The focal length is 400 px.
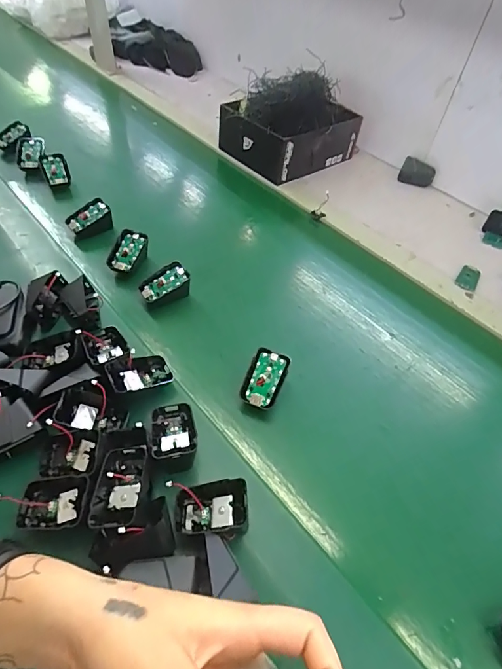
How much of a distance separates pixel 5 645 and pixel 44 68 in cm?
159.8

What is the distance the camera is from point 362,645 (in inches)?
13.31

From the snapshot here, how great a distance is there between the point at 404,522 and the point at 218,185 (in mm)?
725

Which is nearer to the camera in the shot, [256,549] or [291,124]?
[256,549]

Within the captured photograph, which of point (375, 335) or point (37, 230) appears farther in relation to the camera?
point (37, 230)

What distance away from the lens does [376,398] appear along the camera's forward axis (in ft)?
1.627

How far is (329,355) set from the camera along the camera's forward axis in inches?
20.97

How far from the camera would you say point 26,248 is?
2.046 ft

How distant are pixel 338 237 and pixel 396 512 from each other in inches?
18.76

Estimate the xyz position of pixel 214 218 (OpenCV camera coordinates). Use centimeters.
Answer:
(-7.7, -24.6, 85.1)

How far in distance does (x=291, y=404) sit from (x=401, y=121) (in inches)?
27.16

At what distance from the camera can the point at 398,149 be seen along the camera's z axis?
869 millimetres

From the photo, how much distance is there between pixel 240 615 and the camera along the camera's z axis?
206 millimetres

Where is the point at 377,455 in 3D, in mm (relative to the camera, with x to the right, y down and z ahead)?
(141, 136, 450)

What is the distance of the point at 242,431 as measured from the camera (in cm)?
45.5

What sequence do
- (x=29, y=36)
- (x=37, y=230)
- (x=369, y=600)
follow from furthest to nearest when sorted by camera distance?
(x=29, y=36) > (x=37, y=230) > (x=369, y=600)

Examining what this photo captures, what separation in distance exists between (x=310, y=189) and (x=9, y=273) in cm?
55.8

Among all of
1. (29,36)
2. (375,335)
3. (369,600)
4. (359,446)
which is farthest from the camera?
(29,36)

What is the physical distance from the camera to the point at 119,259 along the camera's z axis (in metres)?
0.591

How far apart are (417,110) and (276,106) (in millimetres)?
289

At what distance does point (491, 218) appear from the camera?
29.73 inches

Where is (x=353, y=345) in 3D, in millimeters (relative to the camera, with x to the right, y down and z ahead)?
(140, 15, 549)

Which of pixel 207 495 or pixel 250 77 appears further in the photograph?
pixel 250 77
